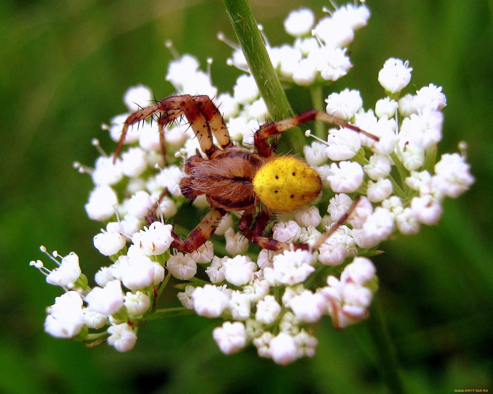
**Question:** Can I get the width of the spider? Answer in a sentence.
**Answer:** A grasp on the spider requires a jaw opening of about 0.9cm.

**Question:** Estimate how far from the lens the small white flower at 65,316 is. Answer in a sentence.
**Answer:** From the viewpoint of this photo, the small white flower at 65,316 is 3.5cm away.

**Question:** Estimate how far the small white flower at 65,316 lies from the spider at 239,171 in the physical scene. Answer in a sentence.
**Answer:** A string stretched from the spider at 239,171 to the small white flower at 65,316 would measure 1.3cm.

